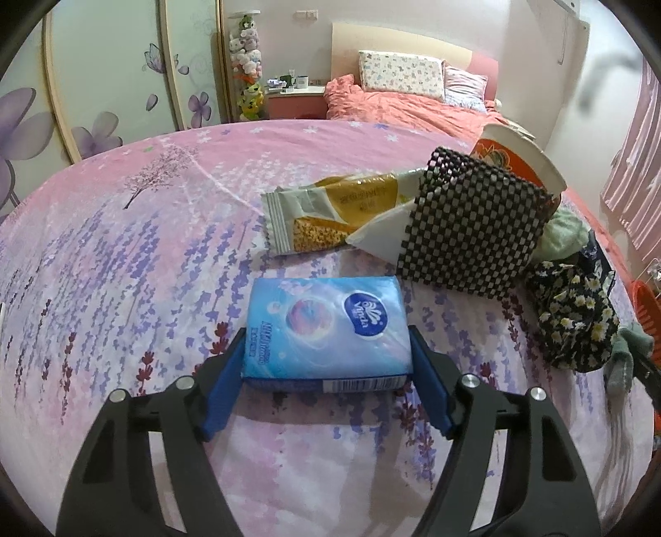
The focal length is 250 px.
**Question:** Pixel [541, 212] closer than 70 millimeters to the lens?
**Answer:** No.

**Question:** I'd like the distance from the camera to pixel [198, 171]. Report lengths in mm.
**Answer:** 235 millimeters from the camera.

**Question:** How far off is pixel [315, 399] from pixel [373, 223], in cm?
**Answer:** Straight line: 10.3 centimeters.

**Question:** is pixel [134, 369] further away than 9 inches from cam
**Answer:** No.

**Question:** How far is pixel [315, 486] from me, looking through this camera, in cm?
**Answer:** Looks like 8.2 centimeters.

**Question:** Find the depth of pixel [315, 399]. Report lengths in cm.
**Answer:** Around 10.9 centimeters.

